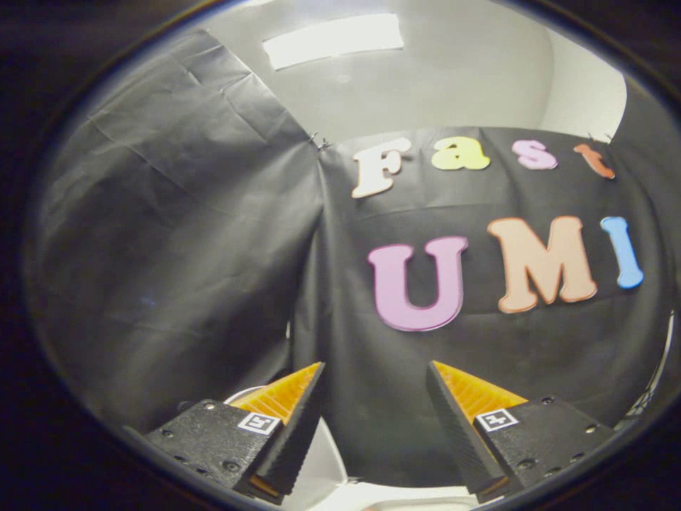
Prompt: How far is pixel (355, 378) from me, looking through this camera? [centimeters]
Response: It's roughly 55 centimeters from the lens.

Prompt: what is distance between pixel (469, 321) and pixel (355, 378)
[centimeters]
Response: About 36 centimeters apart.

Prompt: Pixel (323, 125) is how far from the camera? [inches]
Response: The camera is 58 inches from pixel (323, 125).

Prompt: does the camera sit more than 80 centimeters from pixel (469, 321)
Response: no

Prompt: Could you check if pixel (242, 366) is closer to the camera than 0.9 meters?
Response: yes

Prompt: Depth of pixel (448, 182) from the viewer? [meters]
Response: The depth is 0.69 meters.

